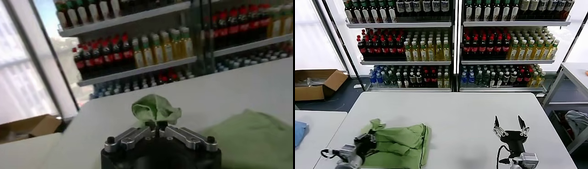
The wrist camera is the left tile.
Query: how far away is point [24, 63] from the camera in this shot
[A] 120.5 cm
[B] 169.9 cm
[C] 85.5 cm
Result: B
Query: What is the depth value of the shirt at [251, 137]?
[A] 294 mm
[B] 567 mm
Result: A
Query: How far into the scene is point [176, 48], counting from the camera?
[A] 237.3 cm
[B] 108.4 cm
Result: B
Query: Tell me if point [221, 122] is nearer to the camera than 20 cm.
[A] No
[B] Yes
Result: A
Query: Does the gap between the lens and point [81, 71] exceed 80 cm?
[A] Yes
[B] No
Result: A
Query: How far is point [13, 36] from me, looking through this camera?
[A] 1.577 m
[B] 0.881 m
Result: A
